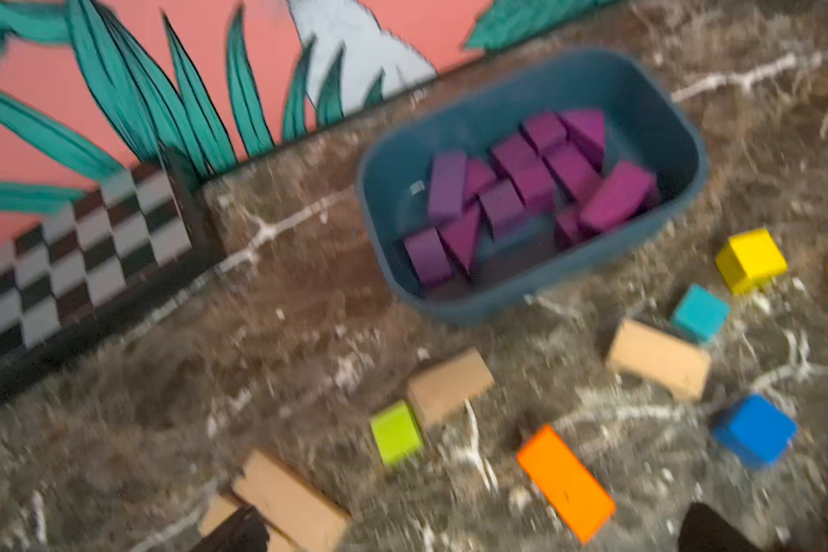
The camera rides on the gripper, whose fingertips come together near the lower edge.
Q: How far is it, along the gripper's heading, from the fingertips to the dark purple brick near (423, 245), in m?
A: 0.262 m.
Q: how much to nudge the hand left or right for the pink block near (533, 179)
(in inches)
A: Right by 2.0 in.
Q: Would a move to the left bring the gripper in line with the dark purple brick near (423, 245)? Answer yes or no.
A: Yes.
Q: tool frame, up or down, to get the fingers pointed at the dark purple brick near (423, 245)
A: Down.
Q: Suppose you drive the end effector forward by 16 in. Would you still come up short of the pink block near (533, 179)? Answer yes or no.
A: No.
